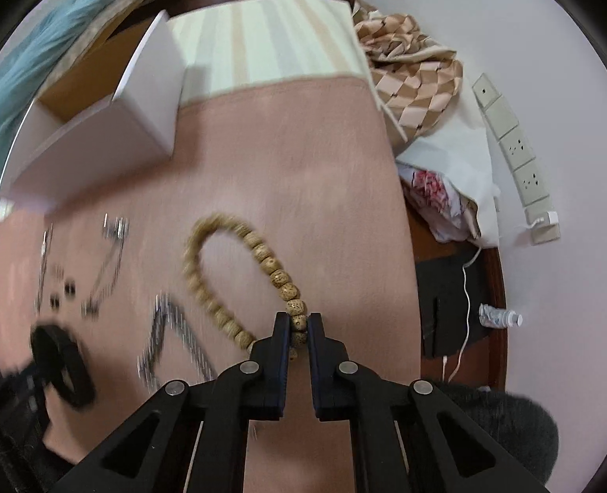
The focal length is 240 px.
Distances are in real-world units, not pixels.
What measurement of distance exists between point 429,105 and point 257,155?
500 millimetres

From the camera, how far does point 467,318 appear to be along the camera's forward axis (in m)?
0.53

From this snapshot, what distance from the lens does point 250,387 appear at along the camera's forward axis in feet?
0.22

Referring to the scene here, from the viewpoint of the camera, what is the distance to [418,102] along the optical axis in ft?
1.46

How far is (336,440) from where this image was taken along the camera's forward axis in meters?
0.12

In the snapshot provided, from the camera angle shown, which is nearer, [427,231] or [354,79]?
[354,79]

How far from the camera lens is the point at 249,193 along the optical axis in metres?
0.14

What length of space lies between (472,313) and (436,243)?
224mm

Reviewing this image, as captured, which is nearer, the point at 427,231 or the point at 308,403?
the point at 308,403

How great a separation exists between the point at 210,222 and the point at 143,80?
0.11 meters

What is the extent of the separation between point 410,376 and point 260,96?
222mm

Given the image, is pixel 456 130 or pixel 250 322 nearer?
pixel 250 322

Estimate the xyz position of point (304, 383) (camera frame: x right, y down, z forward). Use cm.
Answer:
(0.1, 7.8, 12.3)

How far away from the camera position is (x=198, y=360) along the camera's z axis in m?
0.12

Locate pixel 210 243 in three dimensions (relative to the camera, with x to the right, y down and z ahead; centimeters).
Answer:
(-5.5, -0.2, 13.7)

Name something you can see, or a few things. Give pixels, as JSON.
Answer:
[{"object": "wooden bead bracelet", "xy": [268, 266]}]

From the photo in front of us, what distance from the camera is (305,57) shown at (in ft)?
0.56

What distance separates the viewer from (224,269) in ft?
0.44
